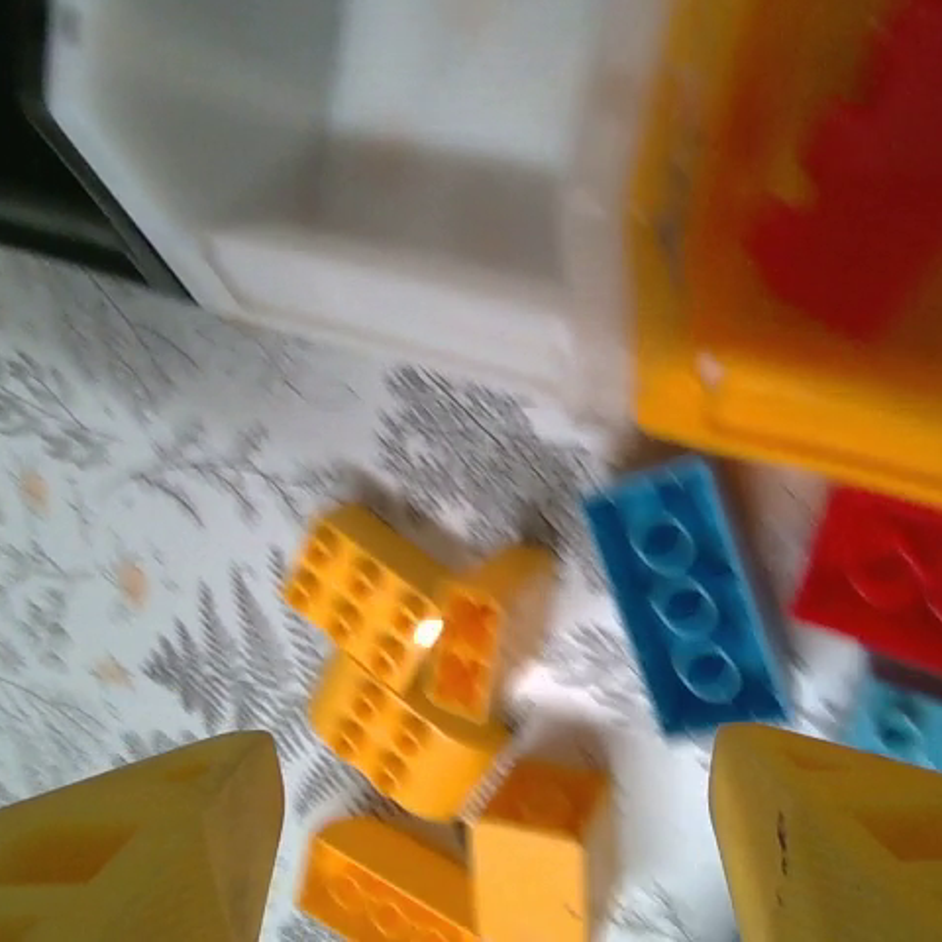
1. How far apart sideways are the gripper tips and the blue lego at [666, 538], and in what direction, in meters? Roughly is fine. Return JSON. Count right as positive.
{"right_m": 0.04}
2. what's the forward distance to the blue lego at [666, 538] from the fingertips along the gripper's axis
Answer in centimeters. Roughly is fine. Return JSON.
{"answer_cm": 9}
